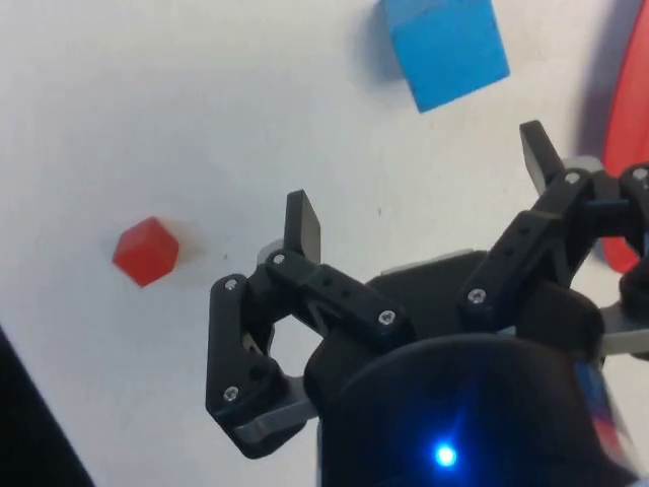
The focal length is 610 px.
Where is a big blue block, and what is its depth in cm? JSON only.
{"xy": [446, 46], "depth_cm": 30.2}
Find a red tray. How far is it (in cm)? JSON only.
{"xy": [627, 131], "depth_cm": 36.2}
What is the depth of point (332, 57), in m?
0.36
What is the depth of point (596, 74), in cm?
37.2
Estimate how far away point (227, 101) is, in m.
0.37
